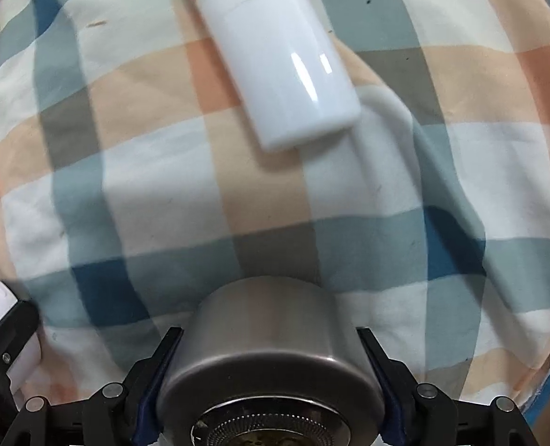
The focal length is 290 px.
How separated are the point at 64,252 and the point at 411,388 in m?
0.17

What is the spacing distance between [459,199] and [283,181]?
78 mm

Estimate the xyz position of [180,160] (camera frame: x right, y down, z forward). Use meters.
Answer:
(-0.038, -0.026, 0.111)

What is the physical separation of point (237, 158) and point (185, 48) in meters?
0.05

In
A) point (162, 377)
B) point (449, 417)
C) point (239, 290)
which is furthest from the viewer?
point (239, 290)

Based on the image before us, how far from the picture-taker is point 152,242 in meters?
0.12

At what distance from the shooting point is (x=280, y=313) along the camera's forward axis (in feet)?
0.29

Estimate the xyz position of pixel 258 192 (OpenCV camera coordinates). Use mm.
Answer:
(-7, -12, 114)

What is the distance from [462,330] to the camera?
127 mm

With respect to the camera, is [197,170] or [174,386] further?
[197,170]

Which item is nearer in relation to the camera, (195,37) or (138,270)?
(195,37)

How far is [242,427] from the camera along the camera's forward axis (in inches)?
2.76

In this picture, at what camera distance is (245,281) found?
4.42 inches

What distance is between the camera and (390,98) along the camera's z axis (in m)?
0.10

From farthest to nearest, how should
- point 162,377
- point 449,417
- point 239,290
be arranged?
1. point 239,290
2. point 162,377
3. point 449,417

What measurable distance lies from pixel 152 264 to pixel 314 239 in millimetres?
73

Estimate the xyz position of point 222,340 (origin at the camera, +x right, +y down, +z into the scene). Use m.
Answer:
(-0.015, 0.034, 0.078)

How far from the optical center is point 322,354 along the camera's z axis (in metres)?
0.07

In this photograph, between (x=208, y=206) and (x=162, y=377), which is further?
(x=208, y=206)

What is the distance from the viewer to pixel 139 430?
6.0cm

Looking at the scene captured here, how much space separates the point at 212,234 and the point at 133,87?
7.5 centimetres

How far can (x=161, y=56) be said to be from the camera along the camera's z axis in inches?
3.94
